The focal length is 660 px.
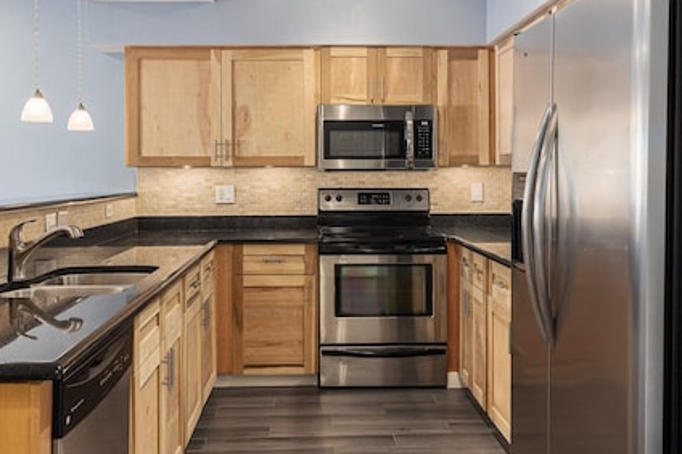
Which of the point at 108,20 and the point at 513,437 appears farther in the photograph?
the point at 108,20

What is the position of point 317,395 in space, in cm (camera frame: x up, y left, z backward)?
(-100, 14, -398)

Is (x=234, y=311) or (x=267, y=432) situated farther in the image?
(x=234, y=311)

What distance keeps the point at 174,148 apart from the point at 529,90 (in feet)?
8.89

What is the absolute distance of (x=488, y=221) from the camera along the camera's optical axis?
468cm

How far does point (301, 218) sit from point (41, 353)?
10.6ft

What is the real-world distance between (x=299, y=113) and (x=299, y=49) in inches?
16.7

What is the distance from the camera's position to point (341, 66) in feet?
13.9

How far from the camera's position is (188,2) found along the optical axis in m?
4.14

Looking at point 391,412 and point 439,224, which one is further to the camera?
point 439,224

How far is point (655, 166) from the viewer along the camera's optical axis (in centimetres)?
151

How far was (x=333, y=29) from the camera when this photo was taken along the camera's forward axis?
166 inches

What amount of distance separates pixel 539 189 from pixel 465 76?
2.56m

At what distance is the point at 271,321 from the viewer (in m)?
4.10

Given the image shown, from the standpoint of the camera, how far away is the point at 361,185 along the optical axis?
462 centimetres

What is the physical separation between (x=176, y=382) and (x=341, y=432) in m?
1.01

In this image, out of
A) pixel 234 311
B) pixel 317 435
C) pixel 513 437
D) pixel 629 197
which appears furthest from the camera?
pixel 234 311

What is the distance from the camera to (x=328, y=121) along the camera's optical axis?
4.18 m

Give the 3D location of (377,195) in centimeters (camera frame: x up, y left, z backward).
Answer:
(22, -25, -458)

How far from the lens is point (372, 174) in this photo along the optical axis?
461cm

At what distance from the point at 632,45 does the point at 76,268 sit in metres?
2.26

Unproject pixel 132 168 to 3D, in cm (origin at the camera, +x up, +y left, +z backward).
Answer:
(41, 144, -451)

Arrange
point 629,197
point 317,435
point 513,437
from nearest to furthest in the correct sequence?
point 629,197 < point 513,437 < point 317,435
